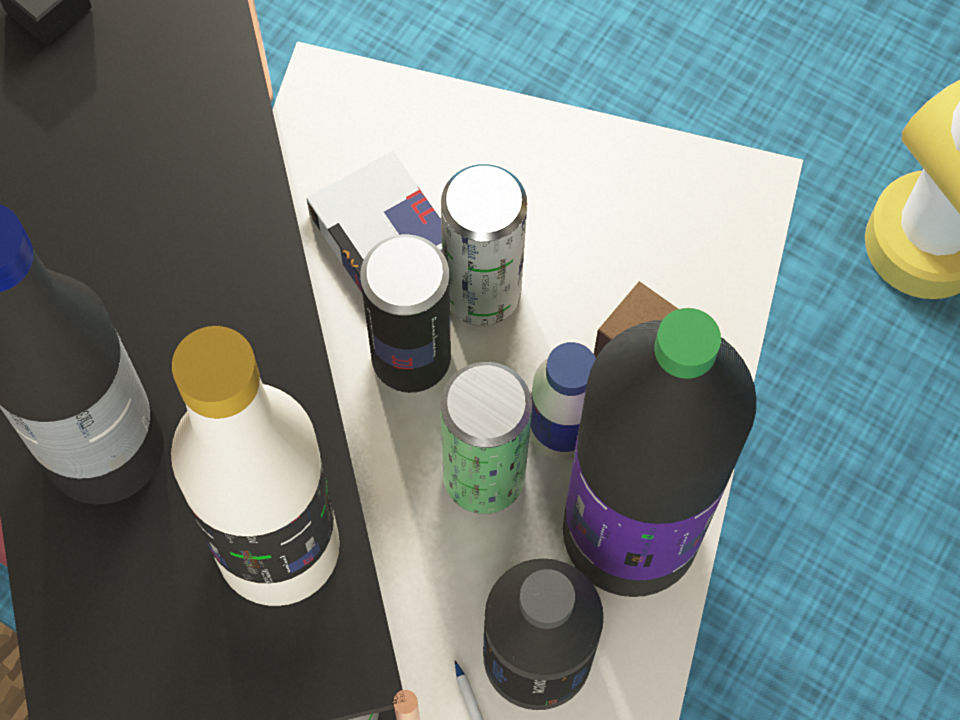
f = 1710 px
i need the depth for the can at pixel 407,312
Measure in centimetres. 101.1 cm
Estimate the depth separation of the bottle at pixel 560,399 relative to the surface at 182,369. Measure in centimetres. 41.5 cm
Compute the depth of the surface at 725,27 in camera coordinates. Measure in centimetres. 124.5 cm
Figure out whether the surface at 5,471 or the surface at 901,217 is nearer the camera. the surface at 5,471
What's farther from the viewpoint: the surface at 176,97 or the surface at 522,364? the surface at 522,364
